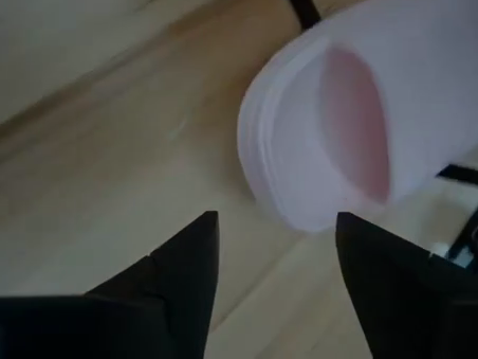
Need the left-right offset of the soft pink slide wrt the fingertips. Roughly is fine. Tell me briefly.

About 43 mm right, I think.

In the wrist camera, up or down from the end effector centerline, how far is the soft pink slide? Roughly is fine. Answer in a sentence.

Shift 38 mm up to line up.

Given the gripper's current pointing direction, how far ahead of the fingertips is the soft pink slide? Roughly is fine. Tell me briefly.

About 40 mm, forward only.

